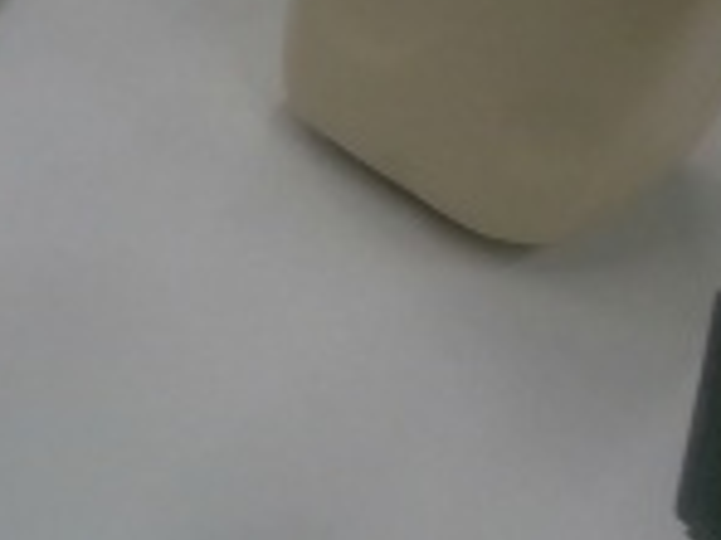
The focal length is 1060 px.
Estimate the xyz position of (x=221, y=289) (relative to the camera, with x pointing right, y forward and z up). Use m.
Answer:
(-0.028, 0.207, -0.004)

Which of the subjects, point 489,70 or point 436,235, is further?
point 436,235

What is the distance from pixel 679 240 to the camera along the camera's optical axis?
25.3cm

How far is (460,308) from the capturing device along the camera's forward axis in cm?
22.0

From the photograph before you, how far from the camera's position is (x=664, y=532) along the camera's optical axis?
19.2cm

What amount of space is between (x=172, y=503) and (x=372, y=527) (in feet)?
0.107

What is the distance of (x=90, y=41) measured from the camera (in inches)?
10.25

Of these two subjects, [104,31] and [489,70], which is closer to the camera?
[489,70]

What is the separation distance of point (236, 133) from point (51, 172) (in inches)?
1.81

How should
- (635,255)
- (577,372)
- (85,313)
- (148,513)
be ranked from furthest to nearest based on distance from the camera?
(635,255)
(577,372)
(85,313)
(148,513)

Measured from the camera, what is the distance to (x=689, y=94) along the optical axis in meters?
0.222

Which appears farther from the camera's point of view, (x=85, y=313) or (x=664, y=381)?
(x=664, y=381)

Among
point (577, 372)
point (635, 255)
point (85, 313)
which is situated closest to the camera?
point (85, 313)

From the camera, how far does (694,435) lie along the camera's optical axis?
10.1 centimetres

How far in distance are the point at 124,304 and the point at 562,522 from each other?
8.6cm

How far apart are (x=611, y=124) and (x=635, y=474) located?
6.2 centimetres

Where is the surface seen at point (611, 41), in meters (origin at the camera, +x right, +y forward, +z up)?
(0.041, 0.193, 0.039)

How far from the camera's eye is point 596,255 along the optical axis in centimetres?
24.3

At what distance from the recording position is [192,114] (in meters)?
0.247

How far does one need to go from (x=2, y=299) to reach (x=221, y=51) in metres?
0.104

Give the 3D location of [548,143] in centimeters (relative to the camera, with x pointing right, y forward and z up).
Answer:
(3.3, 20.9, 2.4)

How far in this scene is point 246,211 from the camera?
226 mm
